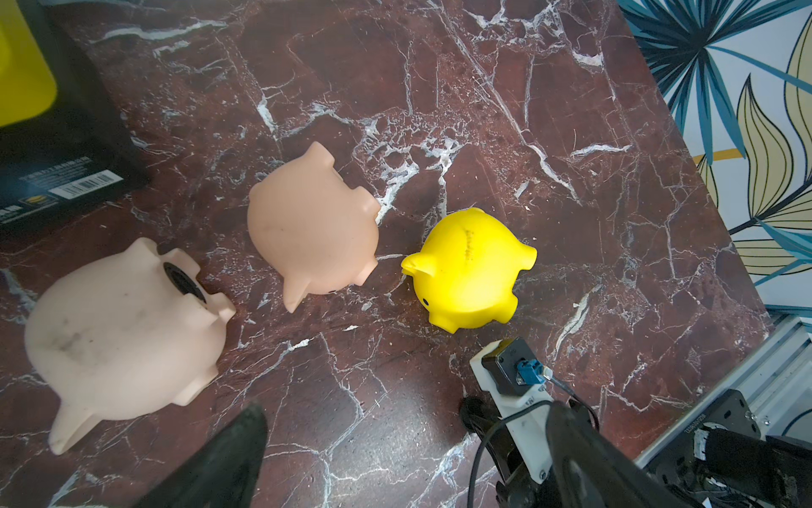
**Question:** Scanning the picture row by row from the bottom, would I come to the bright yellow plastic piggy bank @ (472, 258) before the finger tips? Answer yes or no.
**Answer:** No

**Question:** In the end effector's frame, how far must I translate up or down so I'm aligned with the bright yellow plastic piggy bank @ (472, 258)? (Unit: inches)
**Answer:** 1.2 inches down

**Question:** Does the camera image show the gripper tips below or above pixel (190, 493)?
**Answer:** Above

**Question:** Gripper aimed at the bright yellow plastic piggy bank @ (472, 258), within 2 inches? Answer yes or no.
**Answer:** No

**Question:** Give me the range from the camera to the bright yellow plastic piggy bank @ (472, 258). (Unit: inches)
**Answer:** 10.0 inches

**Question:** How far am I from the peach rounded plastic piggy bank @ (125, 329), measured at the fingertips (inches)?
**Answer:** 7.9 inches

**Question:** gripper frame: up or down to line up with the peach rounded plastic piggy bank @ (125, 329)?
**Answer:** Down

